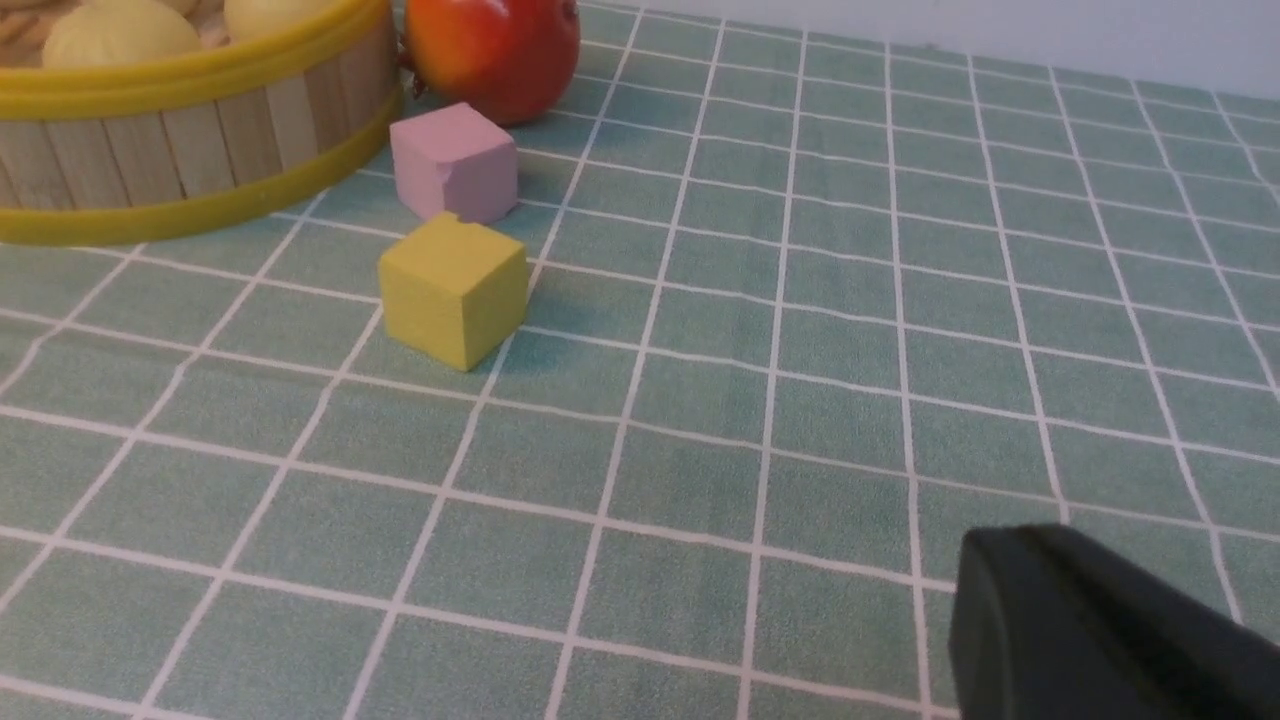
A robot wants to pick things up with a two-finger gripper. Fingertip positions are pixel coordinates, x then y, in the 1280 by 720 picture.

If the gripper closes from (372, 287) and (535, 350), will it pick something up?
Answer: Yes

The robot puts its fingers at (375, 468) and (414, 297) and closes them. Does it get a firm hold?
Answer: No

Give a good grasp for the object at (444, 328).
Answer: [[357, 334], [553, 300]]

